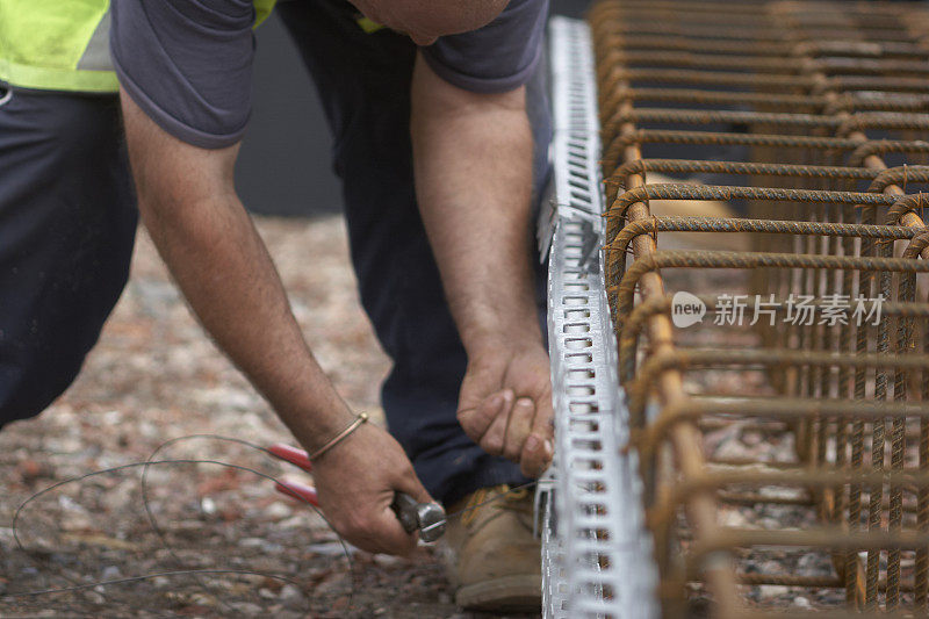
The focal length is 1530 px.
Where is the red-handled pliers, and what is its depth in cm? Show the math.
Pixel: (401, 501)
Opposite edges: (268, 450), (443, 526)
Size in the image = sqrt((443 - 268)^2 + (526 - 450)^2) = 191 px
Real size: about 19.6 cm
Distance from the camera = focal length * real size / size in the image = 1530 * 19.6 / 191 = 157.0 cm
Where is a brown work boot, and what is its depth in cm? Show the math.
Pixel: (495, 552)
Opposite edges: (489, 488), (501, 610)
Size in the image = sqrt((501 - 489)^2 + (610 - 488)^2) = 123 px
Real size: about 13.6 cm
Distance from the camera = focal length * real size / size in the image = 1530 * 13.6 / 123 = 169.2 cm
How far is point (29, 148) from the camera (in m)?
1.653
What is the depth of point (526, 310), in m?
1.684
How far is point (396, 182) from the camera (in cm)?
191.4
